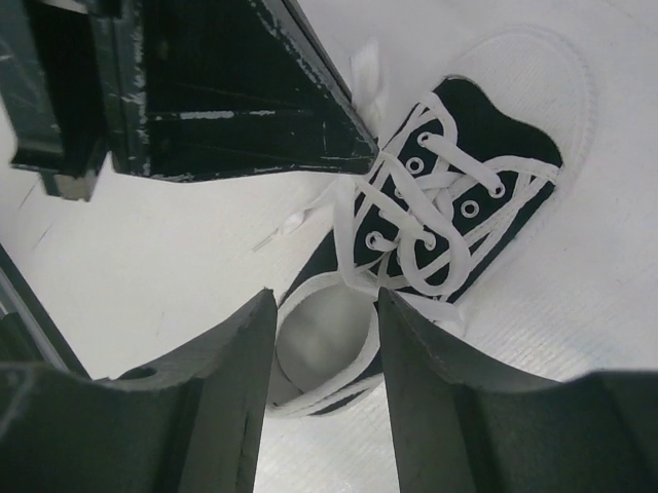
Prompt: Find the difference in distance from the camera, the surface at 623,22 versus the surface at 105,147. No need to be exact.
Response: roughly 10 cm

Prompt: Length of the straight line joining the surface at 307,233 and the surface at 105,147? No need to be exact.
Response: roughly 17 cm

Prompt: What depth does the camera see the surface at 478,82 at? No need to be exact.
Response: roughly 20 cm

